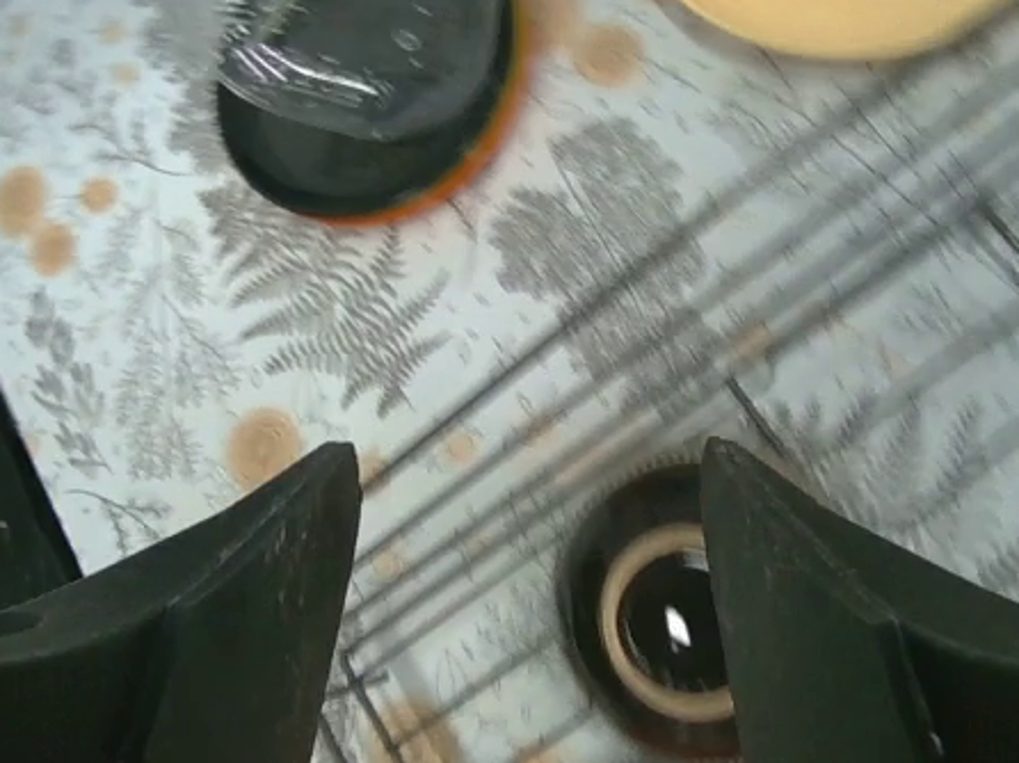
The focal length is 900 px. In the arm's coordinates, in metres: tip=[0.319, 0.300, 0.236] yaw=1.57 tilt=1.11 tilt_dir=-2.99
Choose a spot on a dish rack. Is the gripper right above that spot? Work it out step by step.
Dish rack: pixel (889, 330)
Going straight down, the gripper lands at: (667, 500)
Offset right in the picture ≈ 0.076 m
Offset up in the picture ≈ 0.067 m
Picture right, in the arm's axes = (cos(yaw), sin(yaw)) = (cos(1.57), sin(1.57)) = (0.001, 1.000)
Picture up, in the arm's axes = (-sin(yaw), cos(yaw)) = (-1.000, 0.001)
Move = offset right · picture right + offset up · picture up = 0.076 · (0.001, 1.000) + 0.067 · (-1.000, 0.001) = (-0.067, 0.076) m
Goal = tip + move = (0.319, 0.300) + (-0.067, 0.076) = (0.252, 0.376) m
Distance to move = √((-0.067)² + 0.076²) = 0.101 m
Lined up (within 0.02 m)? 0.101 ≥ 0.02, so no
